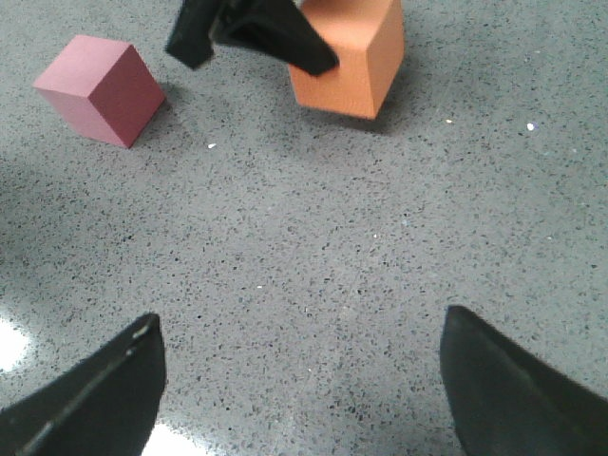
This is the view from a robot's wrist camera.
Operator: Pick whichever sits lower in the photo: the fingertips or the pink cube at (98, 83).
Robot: the fingertips
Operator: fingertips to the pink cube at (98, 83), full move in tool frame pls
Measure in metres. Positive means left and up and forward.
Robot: (0.153, 0.042, 0.258)
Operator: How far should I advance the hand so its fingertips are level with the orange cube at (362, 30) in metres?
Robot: 0.199
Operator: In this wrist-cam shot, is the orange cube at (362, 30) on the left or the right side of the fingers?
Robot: right
